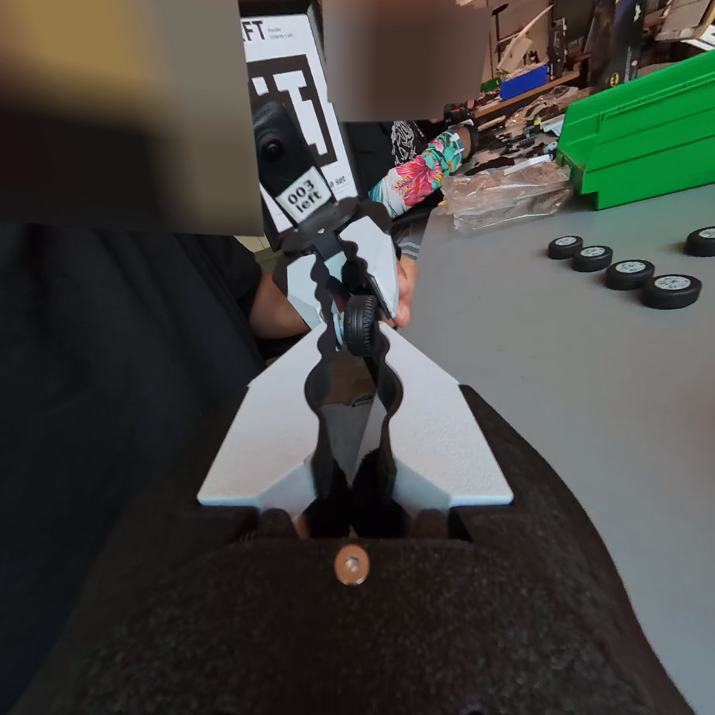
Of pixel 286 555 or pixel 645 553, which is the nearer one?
pixel 286 555

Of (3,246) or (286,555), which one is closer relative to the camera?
(286,555)

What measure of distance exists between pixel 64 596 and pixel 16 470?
2.98 inches

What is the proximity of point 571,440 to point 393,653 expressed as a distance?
17.6 centimetres

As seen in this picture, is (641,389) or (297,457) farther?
(641,389)

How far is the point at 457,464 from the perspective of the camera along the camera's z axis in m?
0.070

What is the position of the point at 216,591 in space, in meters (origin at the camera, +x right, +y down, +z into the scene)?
(-0.022, 0.036, 0.046)

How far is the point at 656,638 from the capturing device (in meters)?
0.107

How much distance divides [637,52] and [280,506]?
5.011ft

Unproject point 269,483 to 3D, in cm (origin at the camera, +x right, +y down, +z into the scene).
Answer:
(-1.9, 2.8, 6.6)

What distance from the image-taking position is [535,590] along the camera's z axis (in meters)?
0.047

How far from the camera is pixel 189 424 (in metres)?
0.256

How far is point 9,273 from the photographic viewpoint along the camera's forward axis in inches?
7.44

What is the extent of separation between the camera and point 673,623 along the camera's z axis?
108 mm

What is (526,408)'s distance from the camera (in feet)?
0.648

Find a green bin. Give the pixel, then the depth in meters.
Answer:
[638, 147], 0.324 meters

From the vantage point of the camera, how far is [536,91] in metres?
1.977

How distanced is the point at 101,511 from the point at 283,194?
251mm
